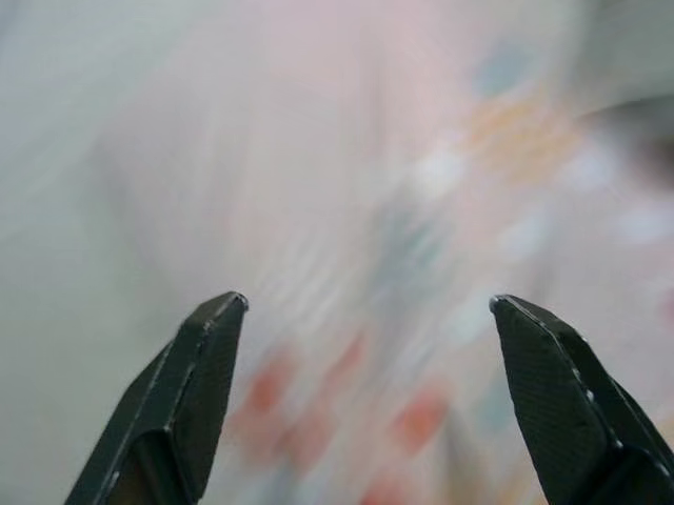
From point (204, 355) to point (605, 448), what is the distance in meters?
0.070

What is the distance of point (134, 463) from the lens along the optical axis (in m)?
0.065

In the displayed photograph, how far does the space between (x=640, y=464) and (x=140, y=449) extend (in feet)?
0.248

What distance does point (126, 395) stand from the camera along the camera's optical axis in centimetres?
8.1

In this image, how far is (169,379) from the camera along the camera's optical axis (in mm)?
75

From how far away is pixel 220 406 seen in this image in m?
0.093

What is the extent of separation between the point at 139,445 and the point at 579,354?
0.079m

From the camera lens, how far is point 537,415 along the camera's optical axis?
0.295 ft

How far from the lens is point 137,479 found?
0.219 feet

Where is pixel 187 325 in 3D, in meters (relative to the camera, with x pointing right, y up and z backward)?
(-0.033, -0.016, -0.091)

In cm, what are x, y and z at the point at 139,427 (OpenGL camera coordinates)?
(-3.1, -2.7, -6.6)

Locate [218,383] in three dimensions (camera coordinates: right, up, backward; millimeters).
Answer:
(-25, -28, -89)

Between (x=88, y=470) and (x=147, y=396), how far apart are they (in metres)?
0.015

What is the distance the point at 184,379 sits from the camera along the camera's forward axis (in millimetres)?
74

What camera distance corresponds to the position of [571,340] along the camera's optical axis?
0.085m

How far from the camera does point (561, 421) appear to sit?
0.261 feet
